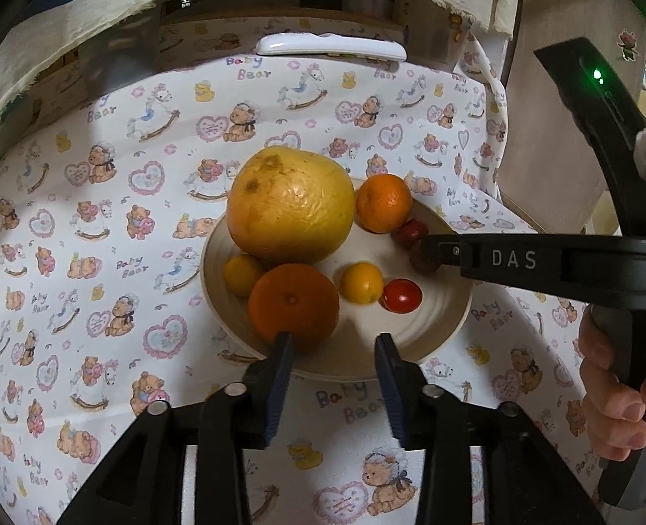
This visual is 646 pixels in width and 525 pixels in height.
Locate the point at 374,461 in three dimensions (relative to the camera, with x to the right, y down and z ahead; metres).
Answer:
(0.027, 0.107, 0.113)

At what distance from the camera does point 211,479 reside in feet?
0.13

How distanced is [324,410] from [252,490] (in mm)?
63

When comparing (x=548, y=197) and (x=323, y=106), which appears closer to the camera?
(x=323, y=106)

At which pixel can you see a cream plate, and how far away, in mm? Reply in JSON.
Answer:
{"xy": [441, 328], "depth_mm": 151}

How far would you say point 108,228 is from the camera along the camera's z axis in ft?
0.65

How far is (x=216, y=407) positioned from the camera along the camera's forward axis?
2.46 inches

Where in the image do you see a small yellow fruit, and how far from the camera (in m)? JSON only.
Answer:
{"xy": [362, 282], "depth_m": 0.170}

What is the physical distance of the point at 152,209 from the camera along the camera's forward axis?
0.21m

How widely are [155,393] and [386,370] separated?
141mm

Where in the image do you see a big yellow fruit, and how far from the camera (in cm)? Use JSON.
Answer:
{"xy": [289, 206], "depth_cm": 14.7}

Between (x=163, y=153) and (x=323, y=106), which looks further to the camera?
(x=323, y=106)

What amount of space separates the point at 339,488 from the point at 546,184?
0.42 metres

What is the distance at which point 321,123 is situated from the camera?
0.24 meters

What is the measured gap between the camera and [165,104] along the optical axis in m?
0.16

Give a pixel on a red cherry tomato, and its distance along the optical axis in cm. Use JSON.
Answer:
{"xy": [401, 296], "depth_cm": 16.5}

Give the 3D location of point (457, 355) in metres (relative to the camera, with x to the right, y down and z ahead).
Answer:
(0.092, 0.063, 0.158)

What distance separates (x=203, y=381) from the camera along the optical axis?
139 mm

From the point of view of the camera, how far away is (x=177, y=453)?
0.172 ft

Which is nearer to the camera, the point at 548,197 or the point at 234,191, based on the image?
the point at 234,191

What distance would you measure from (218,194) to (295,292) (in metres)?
0.16
